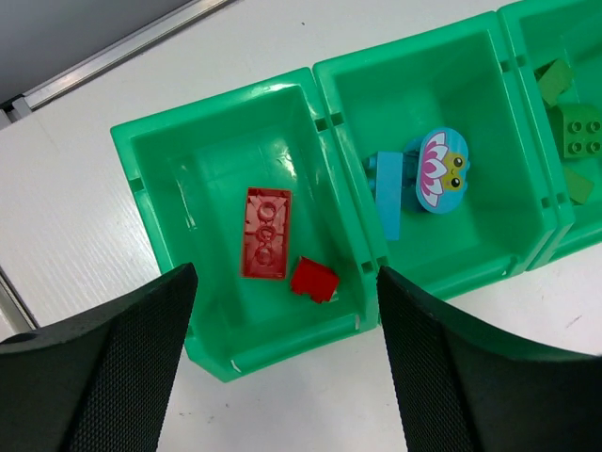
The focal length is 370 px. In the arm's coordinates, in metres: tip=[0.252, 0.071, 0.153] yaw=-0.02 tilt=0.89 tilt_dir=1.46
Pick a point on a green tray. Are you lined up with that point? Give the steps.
Green tray: pixel (193, 157)
Going straight down, the gripper lands at: (276, 255)
Gap right in the image ≈ -0.061 m
Gap up in the image ≈ 0.072 m
Image right, in the arm's axes = (cos(yaw), sin(yaw)) = (cos(-0.02), sin(-0.02)) = (1.000, -0.020)
Image up, in the arm's axes = (-sin(yaw), cos(yaw)) = (0.020, 1.000)
Move = gap right · image right + gap up · image up = -0.061 · (1.000, -0.020) + 0.072 · (0.020, 1.000) = (-0.060, 0.073) m
Goal = tip + move = (0.252, 0.071) + (-0.060, 0.073) = (0.192, 0.144) m
Length of the move = √((-0.060)² + 0.073²) = 0.094 m
Lined up (within 0.02 m)? 0.094 ≥ 0.02, so no
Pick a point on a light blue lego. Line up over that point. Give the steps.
Light blue lego: pixel (383, 167)
Going straight down, the gripper lands at: (276, 255)
Gap right in the image ≈ 0.077 m
Gap up in the image ≈ 0.063 m
Image right, in the arm's axes = (cos(yaw), sin(yaw)) = (cos(-0.02), sin(-0.02)) = (1.000, -0.020)
Image up, in the arm's axes = (-sin(yaw), cos(yaw)) = (0.020, 1.000)
Move = gap right · image right + gap up · image up = 0.077 · (1.000, -0.020) + 0.063 · (0.020, 1.000) = (0.078, 0.061) m
Goal = tip + move = (0.252, 0.071) + (0.078, 0.061) = (0.330, 0.132) m
Length of the move = √(0.078² + 0.061²) = 0.099 m
Already lined up (within 0.02 m)? 0.099 ≥ 0.02, so no
